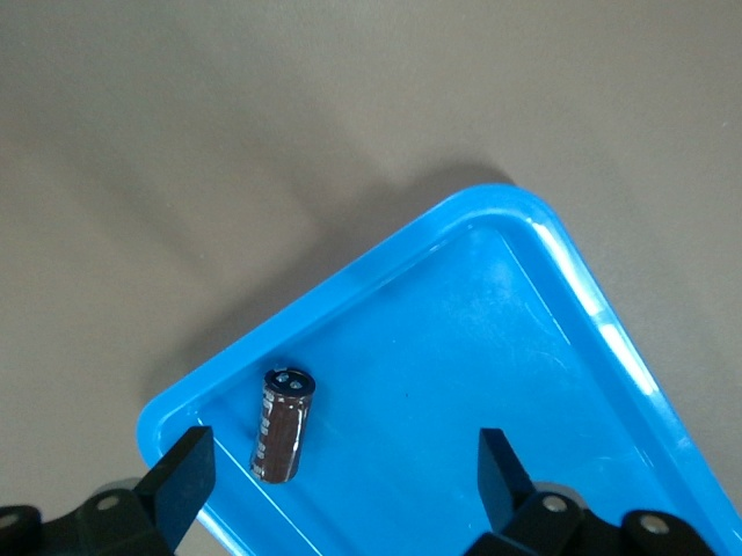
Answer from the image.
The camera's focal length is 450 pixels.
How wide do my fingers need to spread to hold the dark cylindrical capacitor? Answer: 2.4cm
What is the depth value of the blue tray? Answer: 24.9cm
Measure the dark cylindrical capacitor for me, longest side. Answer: 6.6cm
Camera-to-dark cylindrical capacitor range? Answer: 24.8cm
